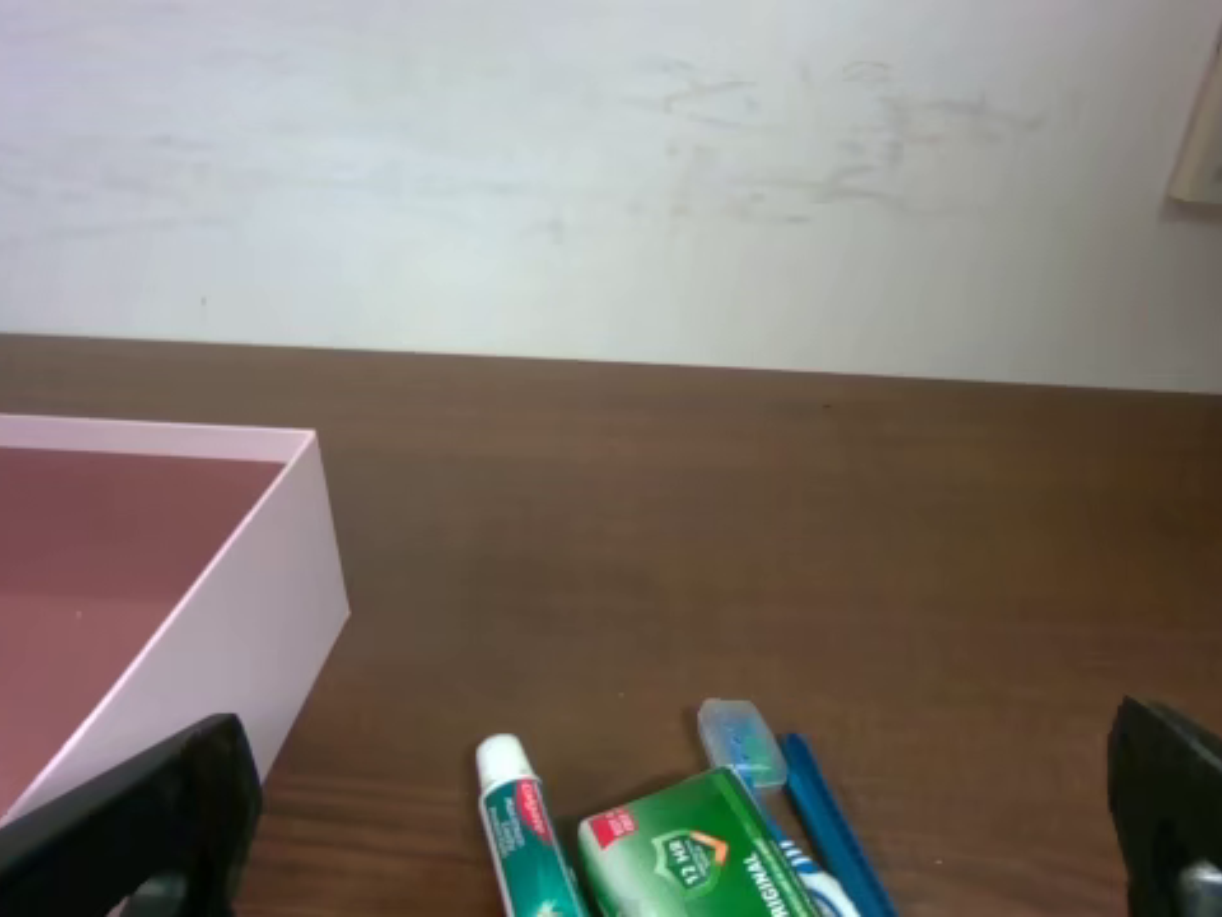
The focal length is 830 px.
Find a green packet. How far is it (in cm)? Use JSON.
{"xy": [678, 852], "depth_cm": 24.0}
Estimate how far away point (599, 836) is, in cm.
24.7
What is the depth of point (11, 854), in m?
0.06
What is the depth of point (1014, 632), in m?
0.38
